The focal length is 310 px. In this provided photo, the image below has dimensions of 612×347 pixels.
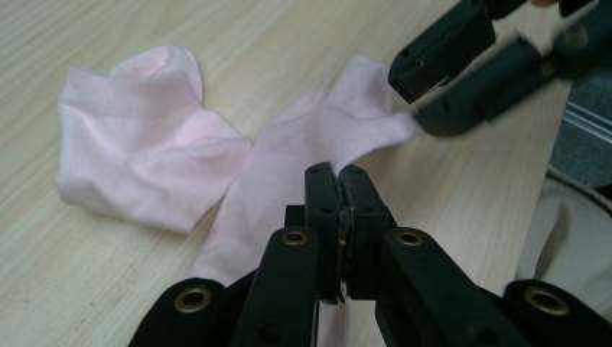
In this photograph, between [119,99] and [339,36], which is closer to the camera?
[119,99]

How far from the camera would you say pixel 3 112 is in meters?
0.17

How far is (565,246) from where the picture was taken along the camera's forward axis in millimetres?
190

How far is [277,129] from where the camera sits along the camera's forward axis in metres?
0.17

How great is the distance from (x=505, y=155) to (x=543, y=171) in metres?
0.02

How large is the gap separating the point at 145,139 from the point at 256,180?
0.183 feet

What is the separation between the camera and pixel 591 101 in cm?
111.9

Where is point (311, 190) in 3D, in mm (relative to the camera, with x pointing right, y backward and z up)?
(1, -85, -4)

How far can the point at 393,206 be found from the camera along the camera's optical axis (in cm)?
16.1

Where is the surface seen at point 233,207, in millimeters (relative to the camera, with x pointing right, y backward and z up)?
(-35, -148, -16)

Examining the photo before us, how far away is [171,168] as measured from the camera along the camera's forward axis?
14.6cm

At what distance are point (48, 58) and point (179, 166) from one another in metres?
0.12

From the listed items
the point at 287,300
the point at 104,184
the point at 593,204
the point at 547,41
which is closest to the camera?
the point at 287,300

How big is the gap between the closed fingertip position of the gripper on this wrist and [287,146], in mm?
49

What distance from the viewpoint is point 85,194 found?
0.426 ft

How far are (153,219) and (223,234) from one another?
1.17 inches

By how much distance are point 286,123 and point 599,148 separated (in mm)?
1317

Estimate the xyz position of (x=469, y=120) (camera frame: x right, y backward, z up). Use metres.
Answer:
(0.057, -0.108, 0.018)

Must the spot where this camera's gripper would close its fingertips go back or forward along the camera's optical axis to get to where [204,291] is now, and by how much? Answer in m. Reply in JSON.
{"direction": "back", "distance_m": 0.055}

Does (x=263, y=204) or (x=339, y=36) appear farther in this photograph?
(x=339, y=36)

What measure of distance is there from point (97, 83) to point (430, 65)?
14.4 cm

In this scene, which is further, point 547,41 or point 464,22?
point 547,41

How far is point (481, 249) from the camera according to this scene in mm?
154

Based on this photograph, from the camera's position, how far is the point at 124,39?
196 mm

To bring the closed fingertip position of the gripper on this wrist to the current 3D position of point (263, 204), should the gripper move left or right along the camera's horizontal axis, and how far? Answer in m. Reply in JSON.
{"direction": "left", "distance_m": 0.028}

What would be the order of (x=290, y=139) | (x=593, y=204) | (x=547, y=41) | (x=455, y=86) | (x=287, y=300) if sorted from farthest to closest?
(x=547, y=41) → (x=593, y=204) → (x=290, y=139) → (x=455, y=86) → (x=287, y=300)

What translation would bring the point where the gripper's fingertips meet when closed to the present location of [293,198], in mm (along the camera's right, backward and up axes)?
(-15, -21, -3)
